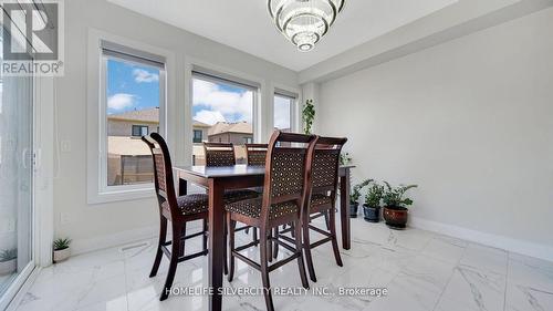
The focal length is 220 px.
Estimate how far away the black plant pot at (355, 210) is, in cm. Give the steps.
Endpoints: (354, 201), (354, 218)
Real span ≈ 25.3 cm
Span in the image = 218 − 201 = 17 px
Depth = focal length × real span / span in the image = 220 × 25.3 / 17 = 327.4 cm
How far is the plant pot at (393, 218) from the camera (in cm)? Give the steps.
Endpoints: (382, 215), (408, 215)
Real span ≈ 32.8 cm
Span in the image = 408 − 382 = 26 px
Depth = focal length × real span / span in the image = 220 × 32.8 / 26 = 277.5 cm
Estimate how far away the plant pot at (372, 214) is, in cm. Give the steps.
Endpoints: (371, 205), (371, 222)
Real span ≈ 23.0 cm
Span in the image = 222 − 205 = 17 px
Depth = focal length × real span / span in the image = 220 × 23.0 / 17 = 297.6 cm
